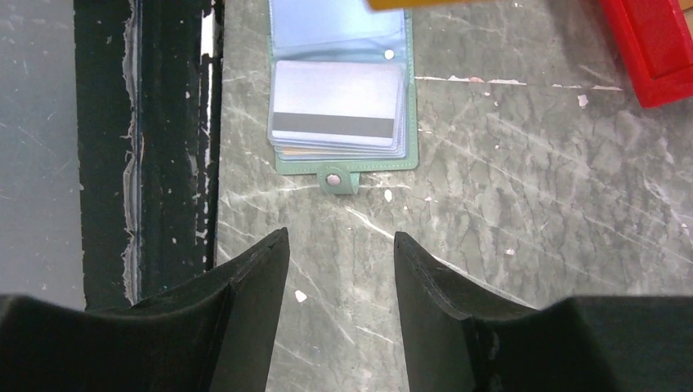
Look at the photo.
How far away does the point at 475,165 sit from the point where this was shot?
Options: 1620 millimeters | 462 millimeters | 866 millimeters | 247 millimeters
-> 247 millimeters
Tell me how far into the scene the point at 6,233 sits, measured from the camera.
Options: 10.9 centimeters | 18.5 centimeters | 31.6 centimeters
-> 31.6 centimeters
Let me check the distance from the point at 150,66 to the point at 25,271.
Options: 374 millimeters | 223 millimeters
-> 223 millimeters
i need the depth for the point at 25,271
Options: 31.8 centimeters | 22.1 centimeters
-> 31.8 centimeters
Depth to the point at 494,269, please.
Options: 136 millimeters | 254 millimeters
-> 254 millimeters
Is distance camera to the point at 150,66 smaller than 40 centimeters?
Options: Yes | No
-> Yes
